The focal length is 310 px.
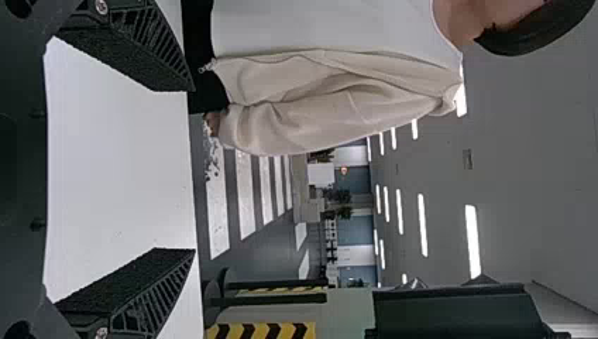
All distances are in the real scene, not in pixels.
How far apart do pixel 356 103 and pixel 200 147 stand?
6.221 ft

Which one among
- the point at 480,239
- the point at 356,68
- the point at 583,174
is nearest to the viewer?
the point at 356,68

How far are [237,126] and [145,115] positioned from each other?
0.296 metres

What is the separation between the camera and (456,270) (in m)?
4.528

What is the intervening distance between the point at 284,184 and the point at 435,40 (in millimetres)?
5186

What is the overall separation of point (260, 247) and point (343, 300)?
1450 millimetres

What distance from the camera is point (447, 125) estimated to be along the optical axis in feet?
14.758

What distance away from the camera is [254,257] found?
11.577ft

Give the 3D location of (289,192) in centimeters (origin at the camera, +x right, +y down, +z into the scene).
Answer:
(-28.8, 50.7, 632.4)

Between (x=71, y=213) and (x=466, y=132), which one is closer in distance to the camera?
(x=71, y=213)

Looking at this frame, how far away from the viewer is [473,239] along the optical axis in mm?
3823

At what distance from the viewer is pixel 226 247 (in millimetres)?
2715

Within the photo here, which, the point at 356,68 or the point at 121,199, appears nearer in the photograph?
the point at 121,199

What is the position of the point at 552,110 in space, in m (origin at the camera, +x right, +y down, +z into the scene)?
(1.892, -0.436, 2.313)

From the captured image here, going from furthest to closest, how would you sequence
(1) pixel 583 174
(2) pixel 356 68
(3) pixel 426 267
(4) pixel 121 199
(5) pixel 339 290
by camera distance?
1. (3) pixel 426 267
2. (5) pixel 339 290
3. (1) pixel 583 174
4. (2) pixel 356 68
5. (4) pixel 121 199

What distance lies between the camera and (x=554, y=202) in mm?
2354

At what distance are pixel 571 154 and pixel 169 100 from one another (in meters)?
2.671

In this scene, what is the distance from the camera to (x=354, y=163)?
30.388 ft

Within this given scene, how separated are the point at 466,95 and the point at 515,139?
46.56 inches

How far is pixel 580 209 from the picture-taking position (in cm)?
210.6

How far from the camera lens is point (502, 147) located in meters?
3.028

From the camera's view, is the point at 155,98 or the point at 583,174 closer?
the point at 155,98

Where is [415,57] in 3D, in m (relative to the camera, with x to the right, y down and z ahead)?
(0.246, -0.245, 0.673)
